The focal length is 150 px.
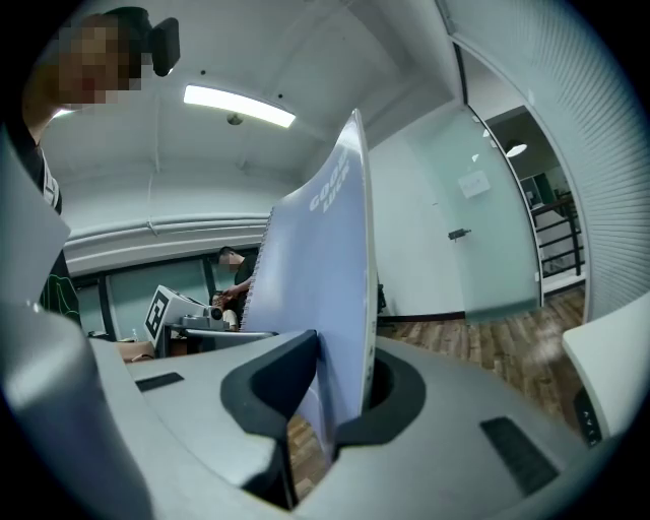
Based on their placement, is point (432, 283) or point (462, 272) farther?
point (432, 283)

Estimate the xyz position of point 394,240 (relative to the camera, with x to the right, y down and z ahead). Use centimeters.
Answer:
(89.1, -20.8, 186.5)

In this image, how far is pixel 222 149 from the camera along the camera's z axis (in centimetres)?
192.5

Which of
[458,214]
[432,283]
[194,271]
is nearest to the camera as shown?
[458,214]

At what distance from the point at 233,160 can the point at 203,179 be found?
2.048 ft

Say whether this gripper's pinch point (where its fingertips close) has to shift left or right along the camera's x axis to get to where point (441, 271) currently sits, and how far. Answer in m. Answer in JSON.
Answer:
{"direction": "right", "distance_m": 1.305}

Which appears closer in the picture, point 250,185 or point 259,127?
point 259,127

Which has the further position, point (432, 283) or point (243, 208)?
point (243, 208)

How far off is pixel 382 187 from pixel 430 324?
1.839 meters

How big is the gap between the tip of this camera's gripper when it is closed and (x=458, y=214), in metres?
1.846

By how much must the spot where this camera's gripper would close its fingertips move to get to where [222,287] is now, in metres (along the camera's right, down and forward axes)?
(-1.608, 0.446, 2.036)

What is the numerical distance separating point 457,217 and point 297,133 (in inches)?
107.24

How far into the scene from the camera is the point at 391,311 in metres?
2.008

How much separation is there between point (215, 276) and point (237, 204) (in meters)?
1.229

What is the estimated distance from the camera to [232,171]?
7.466ft

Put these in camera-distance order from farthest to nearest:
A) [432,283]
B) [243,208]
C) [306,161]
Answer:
[306,161]
[243,208]
[432,283]

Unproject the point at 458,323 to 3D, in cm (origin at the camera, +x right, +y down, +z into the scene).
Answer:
(145.5, 73.3, 128.2)

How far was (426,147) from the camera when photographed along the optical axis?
135.1 centimetres

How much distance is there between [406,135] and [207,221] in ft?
9.163

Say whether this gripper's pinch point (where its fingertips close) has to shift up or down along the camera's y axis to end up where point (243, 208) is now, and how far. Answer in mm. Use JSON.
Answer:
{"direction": "up", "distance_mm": 862}

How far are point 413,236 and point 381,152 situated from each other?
3.983ft

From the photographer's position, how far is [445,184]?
50.82 inches

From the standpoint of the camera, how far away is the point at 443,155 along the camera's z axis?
1.232 metres

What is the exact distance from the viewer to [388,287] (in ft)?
6.609

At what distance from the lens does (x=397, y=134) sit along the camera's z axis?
156.6 cm

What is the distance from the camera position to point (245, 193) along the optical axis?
2.411m

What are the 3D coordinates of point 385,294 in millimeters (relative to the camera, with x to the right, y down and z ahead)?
(854, 534, 2058)
